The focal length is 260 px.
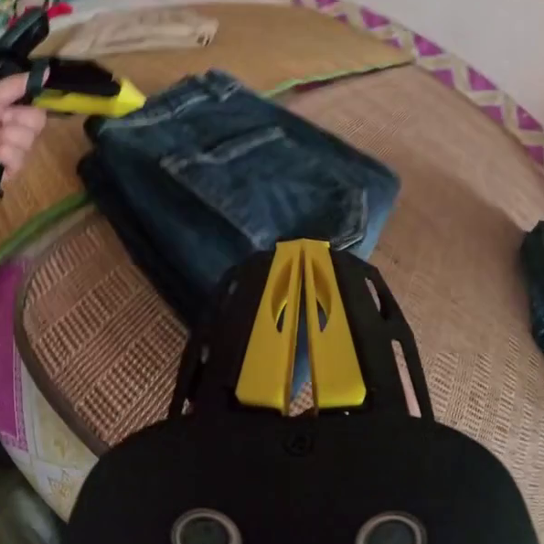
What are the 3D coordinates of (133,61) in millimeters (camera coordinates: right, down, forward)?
(-496, -677, 635)

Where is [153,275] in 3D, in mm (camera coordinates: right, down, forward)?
(-178, 8, 374)

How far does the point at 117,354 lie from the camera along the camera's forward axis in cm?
32.4

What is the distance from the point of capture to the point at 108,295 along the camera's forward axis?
35.3 centimetres

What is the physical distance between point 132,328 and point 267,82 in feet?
2.60

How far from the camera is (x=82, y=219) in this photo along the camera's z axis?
1.282 feet

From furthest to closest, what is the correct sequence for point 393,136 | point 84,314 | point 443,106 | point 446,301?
point 443,106 > point 393,136 > point 446,301 > point 84,314

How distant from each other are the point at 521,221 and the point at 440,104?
869 millimetres

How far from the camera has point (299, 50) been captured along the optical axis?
937 mm

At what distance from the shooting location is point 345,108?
74.4 cm

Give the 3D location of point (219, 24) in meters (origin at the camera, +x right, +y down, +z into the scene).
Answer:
(-0.323, -1.246, 0.952)

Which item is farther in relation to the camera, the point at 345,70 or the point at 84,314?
the point at 345,70

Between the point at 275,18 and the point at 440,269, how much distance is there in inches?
71.46

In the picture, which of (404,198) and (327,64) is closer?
(404,198)

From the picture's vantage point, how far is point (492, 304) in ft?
1.61

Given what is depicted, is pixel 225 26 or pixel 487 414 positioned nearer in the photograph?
pixel 487 414

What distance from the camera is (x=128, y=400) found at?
30.5 centimetres

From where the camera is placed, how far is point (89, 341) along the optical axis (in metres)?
0.32

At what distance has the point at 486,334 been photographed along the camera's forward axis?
1.472ft

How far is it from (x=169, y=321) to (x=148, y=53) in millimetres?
935

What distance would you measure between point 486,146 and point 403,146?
0.82 meters

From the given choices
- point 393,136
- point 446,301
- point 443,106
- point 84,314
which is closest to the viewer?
point 84,314

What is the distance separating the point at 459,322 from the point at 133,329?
59.2 cm
